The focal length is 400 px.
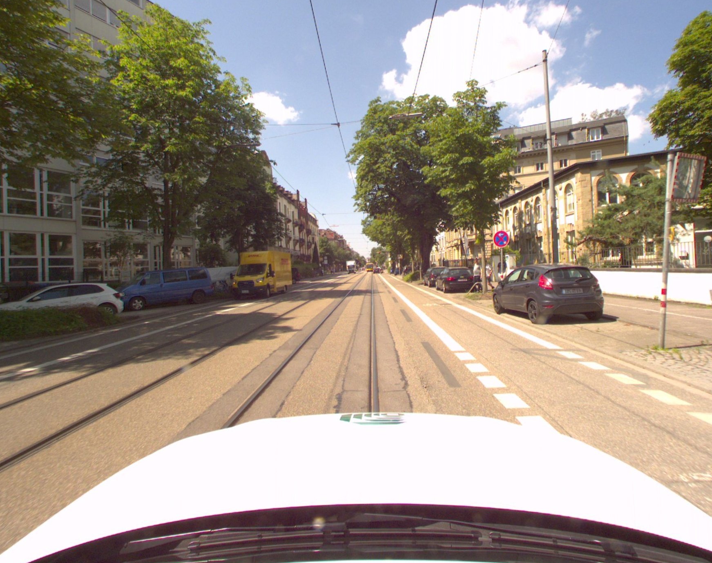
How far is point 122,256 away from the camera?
1079 inches

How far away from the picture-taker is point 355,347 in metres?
7.65

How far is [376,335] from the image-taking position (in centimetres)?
886

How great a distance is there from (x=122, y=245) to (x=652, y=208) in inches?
1277

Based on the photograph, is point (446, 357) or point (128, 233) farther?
point (128, 233)

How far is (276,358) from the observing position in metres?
6.83

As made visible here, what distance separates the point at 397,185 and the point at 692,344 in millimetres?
28830

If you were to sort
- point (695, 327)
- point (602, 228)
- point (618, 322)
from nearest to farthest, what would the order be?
point (695, 327) < point (618, 322) < point (602, 228)

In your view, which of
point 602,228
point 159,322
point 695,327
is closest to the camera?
point 695,327

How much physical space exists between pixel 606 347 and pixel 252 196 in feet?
119

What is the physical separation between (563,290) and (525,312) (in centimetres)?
132

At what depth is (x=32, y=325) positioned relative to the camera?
37.0ft

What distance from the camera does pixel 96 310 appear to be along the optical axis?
13.2 meters

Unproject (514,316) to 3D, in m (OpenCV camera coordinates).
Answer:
(4.57, 0.97, 11.34)

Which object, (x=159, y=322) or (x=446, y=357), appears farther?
(x=159, y=322)

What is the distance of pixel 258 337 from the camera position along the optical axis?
9.07 m

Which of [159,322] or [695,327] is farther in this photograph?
[159,322]

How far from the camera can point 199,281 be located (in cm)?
2126

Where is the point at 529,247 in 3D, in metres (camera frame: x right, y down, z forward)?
(16.64, -3.26, 37.36)

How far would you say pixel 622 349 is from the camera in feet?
21.9

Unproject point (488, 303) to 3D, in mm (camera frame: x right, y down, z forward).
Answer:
(5045, 810, 14886)

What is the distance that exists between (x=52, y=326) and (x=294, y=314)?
690 centimetres

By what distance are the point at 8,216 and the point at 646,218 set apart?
33192 mm
